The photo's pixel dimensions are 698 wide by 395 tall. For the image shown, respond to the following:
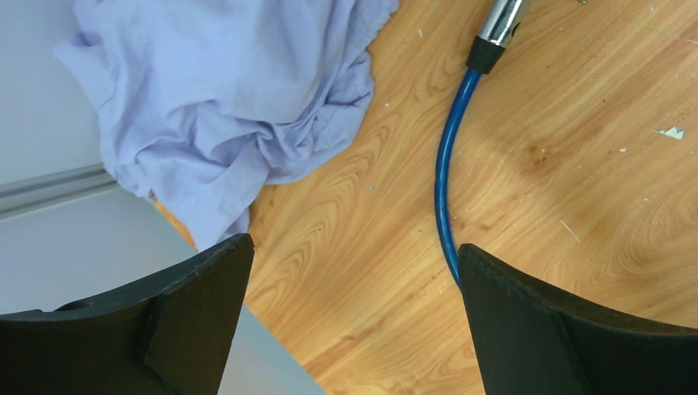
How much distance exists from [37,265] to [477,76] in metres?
0.541

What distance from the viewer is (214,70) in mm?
269

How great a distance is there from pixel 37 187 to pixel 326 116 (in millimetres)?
437

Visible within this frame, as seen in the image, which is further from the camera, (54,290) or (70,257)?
(70,257)

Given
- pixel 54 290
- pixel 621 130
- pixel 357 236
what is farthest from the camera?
pixel 54 290

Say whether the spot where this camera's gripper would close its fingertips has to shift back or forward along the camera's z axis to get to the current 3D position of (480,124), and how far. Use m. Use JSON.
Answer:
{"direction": "forward", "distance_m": 0.142}

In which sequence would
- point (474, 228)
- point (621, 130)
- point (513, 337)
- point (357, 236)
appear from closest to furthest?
point (513, 337)
point (621, 130)
point (474, 228)
point (357, 236)

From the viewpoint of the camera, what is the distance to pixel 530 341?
86 mm

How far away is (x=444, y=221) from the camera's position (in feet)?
1.055

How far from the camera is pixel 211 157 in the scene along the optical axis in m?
0.326

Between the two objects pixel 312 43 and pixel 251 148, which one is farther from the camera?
pixel 251 148

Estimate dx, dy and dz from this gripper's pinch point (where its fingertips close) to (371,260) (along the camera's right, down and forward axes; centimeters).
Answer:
(1.8, 4.6, 23.7)

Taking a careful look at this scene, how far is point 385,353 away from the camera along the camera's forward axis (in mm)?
420

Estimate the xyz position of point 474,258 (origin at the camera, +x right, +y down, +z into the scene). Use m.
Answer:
(0.042, 0.020, 0.126)

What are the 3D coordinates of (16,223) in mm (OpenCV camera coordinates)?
(-436, 29, 452)

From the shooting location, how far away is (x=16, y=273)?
417mm

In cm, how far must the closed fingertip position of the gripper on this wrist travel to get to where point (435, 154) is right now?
19.1

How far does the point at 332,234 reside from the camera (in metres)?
0.399

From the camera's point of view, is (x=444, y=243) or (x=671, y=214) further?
(x=444, y=243)

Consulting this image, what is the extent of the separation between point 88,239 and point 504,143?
0.537 m

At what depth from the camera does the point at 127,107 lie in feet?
1.059

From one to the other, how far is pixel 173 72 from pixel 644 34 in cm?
33.8

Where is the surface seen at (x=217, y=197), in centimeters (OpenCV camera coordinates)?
(-12.9, -0.4, 33.2)

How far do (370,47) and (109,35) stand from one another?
0.738 feet

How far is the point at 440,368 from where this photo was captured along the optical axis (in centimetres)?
38.9

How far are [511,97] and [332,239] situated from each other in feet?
0.756

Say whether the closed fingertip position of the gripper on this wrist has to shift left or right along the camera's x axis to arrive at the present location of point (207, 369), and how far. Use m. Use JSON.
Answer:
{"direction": "left", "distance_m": 0.045}
